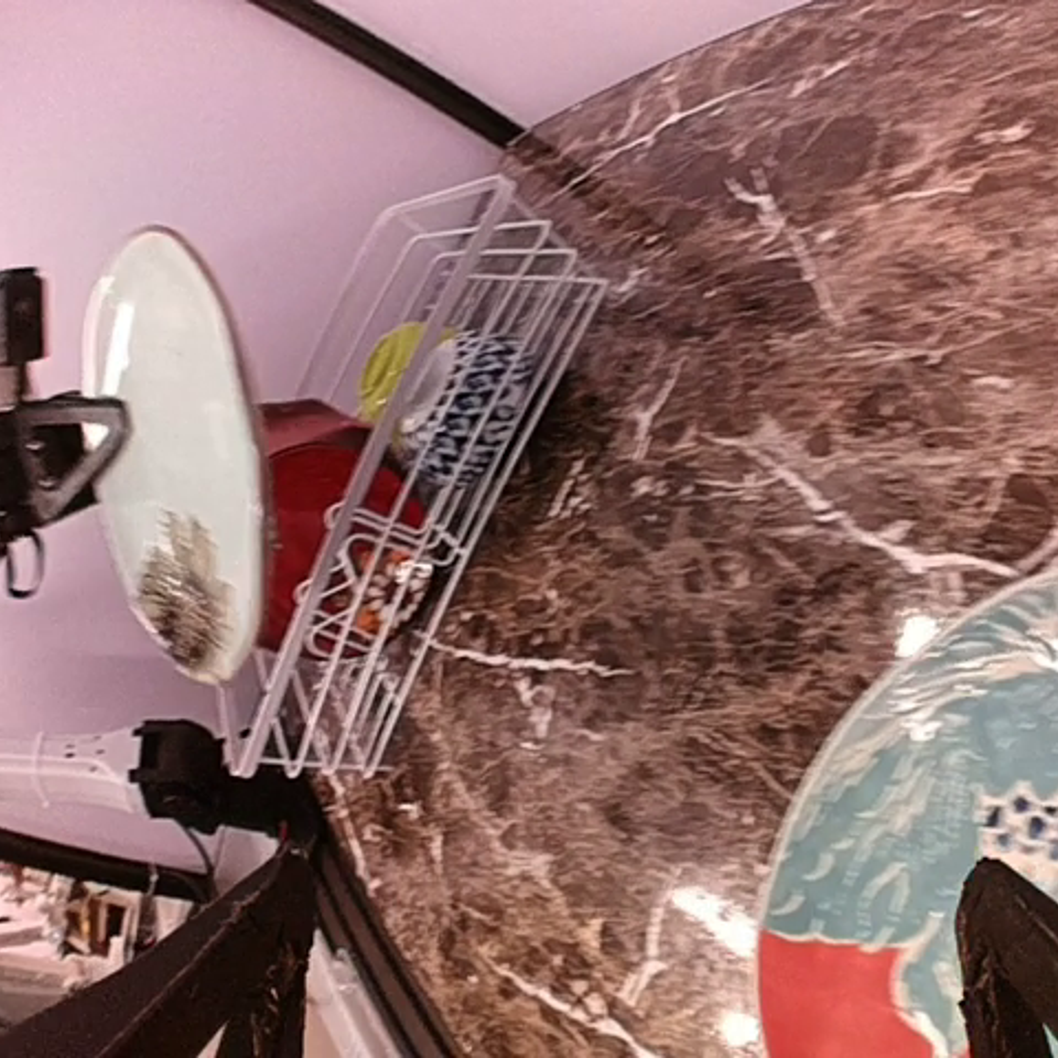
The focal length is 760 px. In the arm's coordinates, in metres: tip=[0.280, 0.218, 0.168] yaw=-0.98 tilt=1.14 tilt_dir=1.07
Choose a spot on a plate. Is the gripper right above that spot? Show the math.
Plate: pixel (184, 508)
Where the gripper would land: (1017, 876)
Offset right in the image ≈ -0.246 m
Offset up in the image ≈ 0.149 m
Image right, in the arm's axes = (cos(yaw), sin(yaw)) = (cos(-0.98), sin(-0.98)) = (0.557, -0.830)
Image up, in the arm's axes = (-sin(yaw), cos(yaw)) = (0.830, 0.557)
Move = offset right * image right + offset up * image up = -0.246 * (0.557, -0.830) + 0.149 * (0.830, 0.557) = (-0.013, 0.287) m
New position = tip + move = (0.280, 0.218) + (-0.013, 0.287) = (0.267, 0.505) m
Distance to move = sqrt((-0.013)^2 + 0.287^2) = 0.287 m
Lined up (within 0.02 m)? 0.287 >= 0.02, so no
